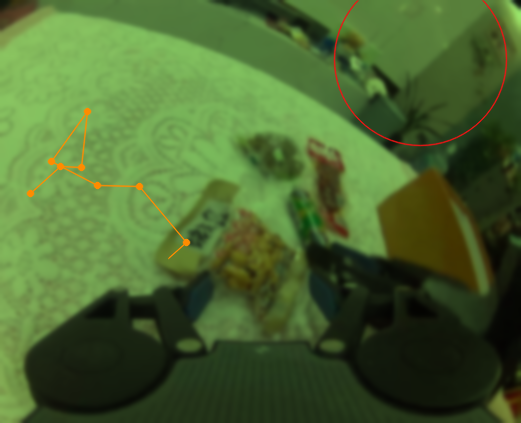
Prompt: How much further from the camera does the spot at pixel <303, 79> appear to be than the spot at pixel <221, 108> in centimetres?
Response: 101.2cm

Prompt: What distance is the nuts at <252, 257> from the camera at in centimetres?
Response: 16.4cm

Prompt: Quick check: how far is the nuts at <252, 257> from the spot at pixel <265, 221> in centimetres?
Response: 6.1cm

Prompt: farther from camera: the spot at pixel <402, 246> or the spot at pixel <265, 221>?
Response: the spot at pixel <402, 246>

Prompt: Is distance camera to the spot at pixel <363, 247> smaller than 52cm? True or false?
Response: true

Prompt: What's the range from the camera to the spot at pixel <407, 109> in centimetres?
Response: 150.5cm

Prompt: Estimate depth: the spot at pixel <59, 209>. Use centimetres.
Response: 12.8cm

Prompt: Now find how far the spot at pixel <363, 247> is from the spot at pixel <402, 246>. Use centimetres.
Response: 6.3cm

